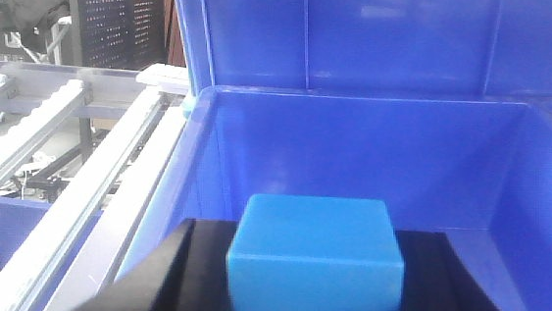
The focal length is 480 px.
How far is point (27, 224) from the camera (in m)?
0.859
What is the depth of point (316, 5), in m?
0.462
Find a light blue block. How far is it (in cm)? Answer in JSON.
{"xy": [314, 306], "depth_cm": 9.5}
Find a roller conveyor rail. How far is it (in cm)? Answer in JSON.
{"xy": [88, 168], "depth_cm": 68.3}
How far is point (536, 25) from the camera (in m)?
0.471
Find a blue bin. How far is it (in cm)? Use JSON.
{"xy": [549, 198], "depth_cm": 43.6}
